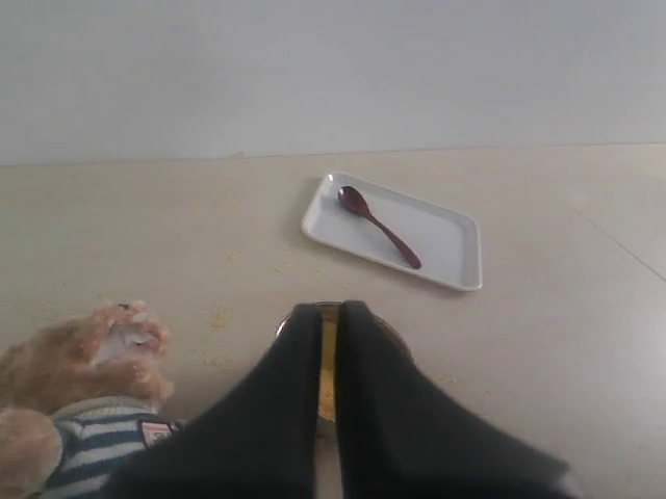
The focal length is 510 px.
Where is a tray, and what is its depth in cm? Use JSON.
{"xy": [444, 238], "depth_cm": 79.5}
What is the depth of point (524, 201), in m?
0.962
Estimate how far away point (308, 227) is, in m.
0.730
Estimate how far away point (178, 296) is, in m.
0.574
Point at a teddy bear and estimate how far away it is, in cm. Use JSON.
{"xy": [84, 387], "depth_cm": 36.9}
